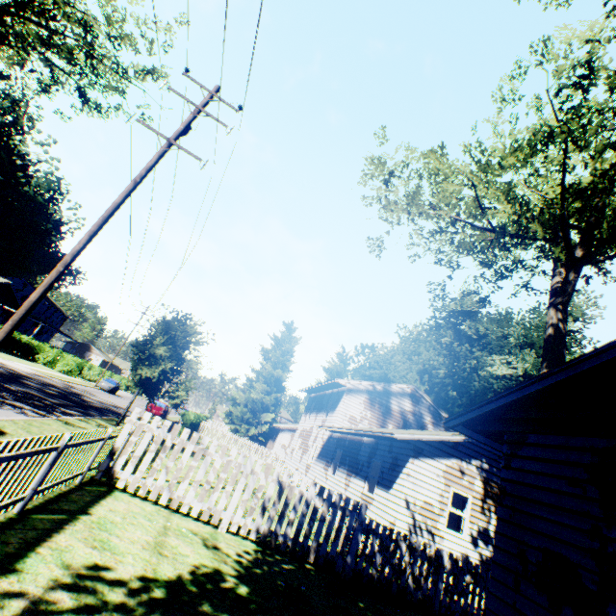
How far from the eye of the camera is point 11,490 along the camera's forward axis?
4695 millimetres

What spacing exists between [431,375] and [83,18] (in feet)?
141

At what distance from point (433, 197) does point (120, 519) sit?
2411cm

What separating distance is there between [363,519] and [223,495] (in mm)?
4232

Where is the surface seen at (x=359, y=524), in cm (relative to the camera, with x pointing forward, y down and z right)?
(920, 645, 154)

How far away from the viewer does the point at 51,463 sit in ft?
17.8

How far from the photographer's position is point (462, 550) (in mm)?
12102

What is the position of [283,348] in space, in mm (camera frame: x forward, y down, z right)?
(55406, 7359, -4415)

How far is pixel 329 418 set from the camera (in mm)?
23797

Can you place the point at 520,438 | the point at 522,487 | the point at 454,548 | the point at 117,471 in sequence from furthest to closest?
the point at 454,548
the point at 117,471
the point at 520,438
the point at 522,487

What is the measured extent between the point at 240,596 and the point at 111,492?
14.2 feet

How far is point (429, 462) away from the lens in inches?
507

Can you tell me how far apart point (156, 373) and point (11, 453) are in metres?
12.9

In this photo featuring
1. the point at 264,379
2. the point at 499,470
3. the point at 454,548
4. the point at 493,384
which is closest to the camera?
the point at 454,548

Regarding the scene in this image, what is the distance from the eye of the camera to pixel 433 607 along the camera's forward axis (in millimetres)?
9055

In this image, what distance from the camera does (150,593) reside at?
4.55 meters

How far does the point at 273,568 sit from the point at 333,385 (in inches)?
702

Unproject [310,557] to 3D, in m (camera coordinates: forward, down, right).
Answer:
(8.59, 6.96, 0.07)

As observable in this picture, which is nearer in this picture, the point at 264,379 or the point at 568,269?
the point at 568,269

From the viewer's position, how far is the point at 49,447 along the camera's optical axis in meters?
5.15

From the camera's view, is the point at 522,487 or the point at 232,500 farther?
the point at 232,500

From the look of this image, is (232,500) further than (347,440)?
No

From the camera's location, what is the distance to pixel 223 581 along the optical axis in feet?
18.9
